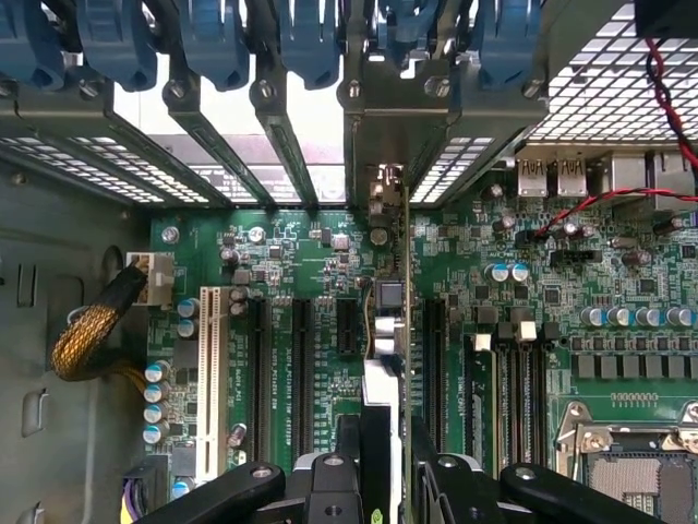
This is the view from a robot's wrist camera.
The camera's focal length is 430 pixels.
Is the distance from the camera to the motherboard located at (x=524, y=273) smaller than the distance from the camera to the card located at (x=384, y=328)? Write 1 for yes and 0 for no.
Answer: 0
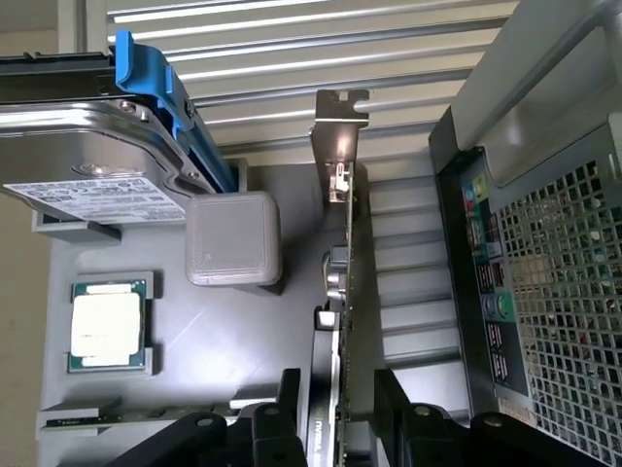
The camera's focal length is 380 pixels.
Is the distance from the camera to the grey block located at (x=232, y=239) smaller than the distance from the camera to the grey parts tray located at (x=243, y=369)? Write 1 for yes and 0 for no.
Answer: 1
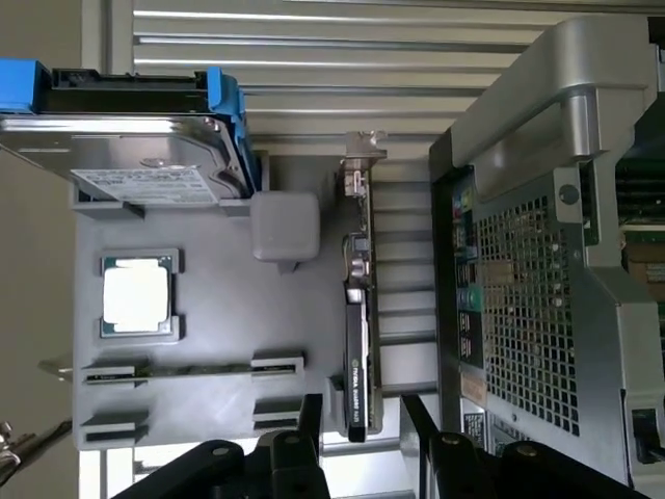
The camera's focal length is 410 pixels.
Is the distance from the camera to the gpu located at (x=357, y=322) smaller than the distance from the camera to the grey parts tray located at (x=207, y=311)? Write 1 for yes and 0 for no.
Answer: 1
